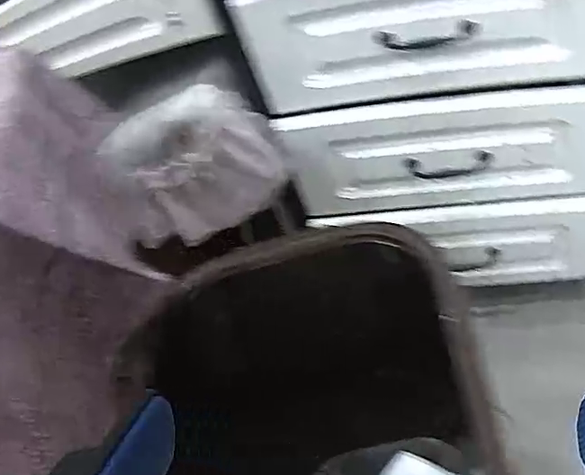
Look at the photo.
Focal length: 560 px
the surface at (x=364, y=190) ↔ the surface at (x=492, y=440) distance ... 21.9 inches.
the surface at (x=209, y=352)-the surface at (x=364, y=190) closer to camera ... The surface at (x=209, y=352).
the surface at (x=316, y=45) z distance from camera ... 24.9 inches.
the surface at (x=316, y=45) ↔ the surface at (x=360, y=125) distance ... 4.7 inches.
direct distance the surface at (x=109, y=10)–the surface at (x=209, y=352) ... 18.6 inches.
depth to the surface at (x=360, y=125) ... 27.2 inches.
